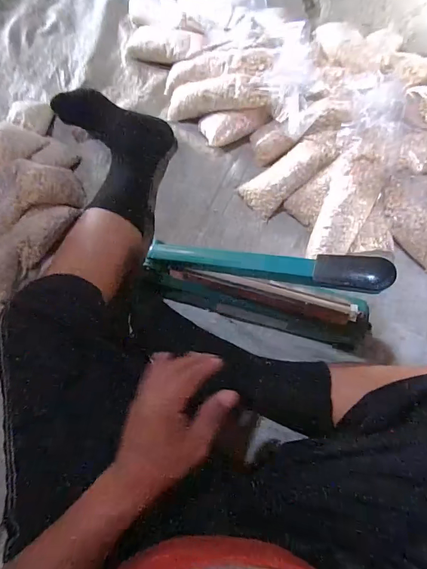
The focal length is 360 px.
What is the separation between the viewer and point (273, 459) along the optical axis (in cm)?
56.8

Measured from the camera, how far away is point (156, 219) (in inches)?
27.82

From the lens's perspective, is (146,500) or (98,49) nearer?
(146,500)

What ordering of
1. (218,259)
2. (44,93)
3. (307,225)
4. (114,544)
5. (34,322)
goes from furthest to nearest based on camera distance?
(44,93) > (307,225) > (218,259) > (34,322) > (114,544)

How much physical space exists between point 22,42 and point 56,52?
0.331 feet

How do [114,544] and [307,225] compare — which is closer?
[114,544]

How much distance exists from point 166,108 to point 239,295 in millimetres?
463

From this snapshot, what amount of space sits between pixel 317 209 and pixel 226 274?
221 mm

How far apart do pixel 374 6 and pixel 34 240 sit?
98.6 centimetres

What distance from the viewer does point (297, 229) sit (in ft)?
2.288

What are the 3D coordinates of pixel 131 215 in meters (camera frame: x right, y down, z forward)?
(-0.154, -0.130, 0.672)

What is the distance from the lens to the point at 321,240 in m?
0.643

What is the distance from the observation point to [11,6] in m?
0.911

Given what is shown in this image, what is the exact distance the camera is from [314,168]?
2.228ft

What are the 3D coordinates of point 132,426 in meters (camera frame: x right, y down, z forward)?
(-0.085, 0.149, 0.385)

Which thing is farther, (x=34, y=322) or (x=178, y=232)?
(x=178, y=232)

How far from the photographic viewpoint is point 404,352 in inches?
25.26

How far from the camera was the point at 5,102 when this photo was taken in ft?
2.682

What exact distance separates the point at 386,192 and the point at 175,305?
0.440 m

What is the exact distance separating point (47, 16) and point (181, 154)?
55.1 centimetres

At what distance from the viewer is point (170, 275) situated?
2.035 ft

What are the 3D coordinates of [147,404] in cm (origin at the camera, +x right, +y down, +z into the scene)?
(-6.9, 12.6, 38.6)

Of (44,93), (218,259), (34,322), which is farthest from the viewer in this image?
(44,93)
